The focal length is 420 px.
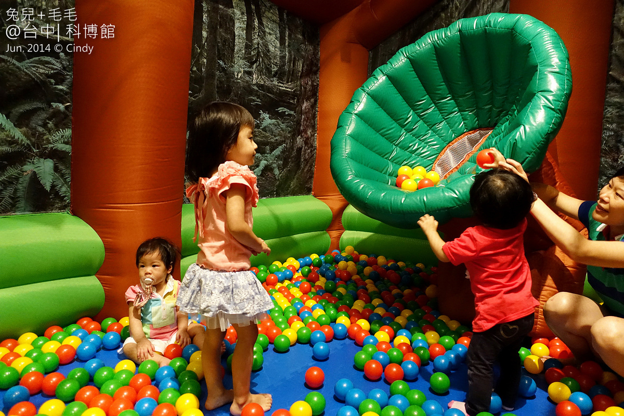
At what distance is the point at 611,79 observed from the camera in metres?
2.94

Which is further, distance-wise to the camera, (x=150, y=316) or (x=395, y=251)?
(x=395, y=251)

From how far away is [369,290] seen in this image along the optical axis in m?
3.04

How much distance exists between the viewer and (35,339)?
212cm

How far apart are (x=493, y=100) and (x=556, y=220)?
157cm

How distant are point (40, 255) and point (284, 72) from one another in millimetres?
2643

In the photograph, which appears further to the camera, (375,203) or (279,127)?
(279,127)

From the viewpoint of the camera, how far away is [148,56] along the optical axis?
7.68 feet

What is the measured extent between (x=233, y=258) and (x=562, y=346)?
1.72m

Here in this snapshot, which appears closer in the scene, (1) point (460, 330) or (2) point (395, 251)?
(1) point (460, 330)

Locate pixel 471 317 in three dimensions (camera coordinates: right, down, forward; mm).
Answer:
(920, 632, 2410)

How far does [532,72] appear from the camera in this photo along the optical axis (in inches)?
93.4

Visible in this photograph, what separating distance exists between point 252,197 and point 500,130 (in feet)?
6.54

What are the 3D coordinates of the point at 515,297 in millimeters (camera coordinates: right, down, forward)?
(791, 350, 1627)

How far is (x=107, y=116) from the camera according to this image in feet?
7.64

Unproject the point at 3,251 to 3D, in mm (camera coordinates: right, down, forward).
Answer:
(-1526, 218, 2068)

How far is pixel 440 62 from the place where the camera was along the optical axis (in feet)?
9.89

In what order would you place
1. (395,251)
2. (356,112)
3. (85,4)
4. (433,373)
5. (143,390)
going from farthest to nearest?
1. (395,251)
2. (356,112)
3. (85,4)
4. (433,373)
5. (143,390)

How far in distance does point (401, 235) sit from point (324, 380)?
1.94 m

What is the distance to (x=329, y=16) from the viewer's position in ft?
13.5

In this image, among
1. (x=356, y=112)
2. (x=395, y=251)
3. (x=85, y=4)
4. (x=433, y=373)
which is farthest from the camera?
(x=395, y=251)

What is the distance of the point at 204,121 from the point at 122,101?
0.99m

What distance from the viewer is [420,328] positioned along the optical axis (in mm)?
2406
